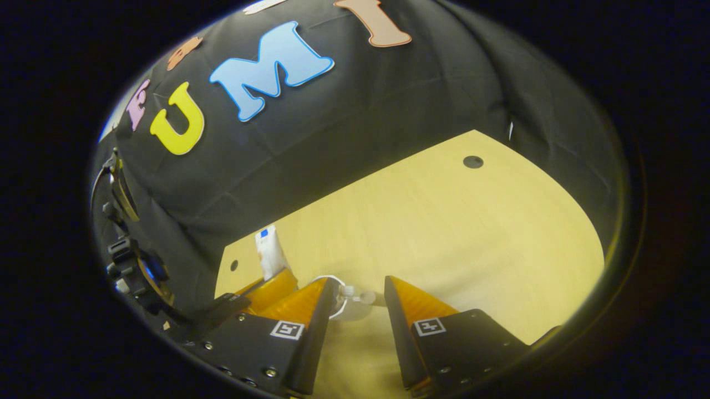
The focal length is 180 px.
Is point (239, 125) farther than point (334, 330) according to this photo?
Yes

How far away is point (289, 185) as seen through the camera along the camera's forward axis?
647mm

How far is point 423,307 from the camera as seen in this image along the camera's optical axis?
9.3 cm

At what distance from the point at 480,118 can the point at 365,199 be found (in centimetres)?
58.1

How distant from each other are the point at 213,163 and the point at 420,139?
0.786m

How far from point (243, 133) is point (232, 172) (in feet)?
0.628

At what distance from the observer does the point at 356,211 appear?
0.458 metres

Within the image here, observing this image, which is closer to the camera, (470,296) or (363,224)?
(470,296)

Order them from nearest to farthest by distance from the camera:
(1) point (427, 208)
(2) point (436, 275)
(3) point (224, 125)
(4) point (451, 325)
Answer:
(4) point (451, 325), (2) point (436, 275), (1) point (427, 208), (3) point (224, 125)

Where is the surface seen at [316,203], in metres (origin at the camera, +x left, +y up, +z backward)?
(0.106, 0.050, -0.571)

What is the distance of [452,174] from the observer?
1.239 ft

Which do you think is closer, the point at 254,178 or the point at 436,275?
the point at 436,275

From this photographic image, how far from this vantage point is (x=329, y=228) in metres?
0.463

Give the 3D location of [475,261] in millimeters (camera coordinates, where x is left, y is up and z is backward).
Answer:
(-200, -82, -235)

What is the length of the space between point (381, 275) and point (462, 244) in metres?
0.156

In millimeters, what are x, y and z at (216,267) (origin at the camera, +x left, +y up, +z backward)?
(985, -424, -1028)

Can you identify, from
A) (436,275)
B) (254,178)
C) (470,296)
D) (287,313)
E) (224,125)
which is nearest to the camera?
(287,313)

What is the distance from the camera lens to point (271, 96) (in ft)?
1.290

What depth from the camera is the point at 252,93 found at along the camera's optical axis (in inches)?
14.79

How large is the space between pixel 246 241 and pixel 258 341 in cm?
67.0

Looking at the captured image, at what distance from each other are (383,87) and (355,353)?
0.716 metres

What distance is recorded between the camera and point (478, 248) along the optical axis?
24.4 centimetres

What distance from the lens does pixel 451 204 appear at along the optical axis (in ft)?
1.083
